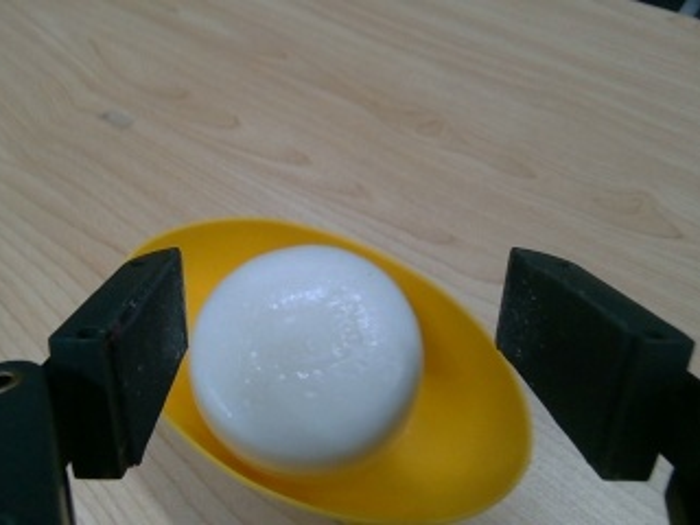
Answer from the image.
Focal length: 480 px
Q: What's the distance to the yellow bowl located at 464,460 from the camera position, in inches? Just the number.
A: 5.1
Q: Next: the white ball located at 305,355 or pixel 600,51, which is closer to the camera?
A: white ball located at 305,355
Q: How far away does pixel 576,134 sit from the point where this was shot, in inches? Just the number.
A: 10.2
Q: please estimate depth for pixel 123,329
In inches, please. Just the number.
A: 2.7
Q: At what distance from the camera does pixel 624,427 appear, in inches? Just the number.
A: 2.9
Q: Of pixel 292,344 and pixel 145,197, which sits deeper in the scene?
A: pixel 145,197
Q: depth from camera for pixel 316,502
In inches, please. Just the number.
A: 4.9
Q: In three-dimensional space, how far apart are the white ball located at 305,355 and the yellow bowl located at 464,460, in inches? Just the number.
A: 2.0
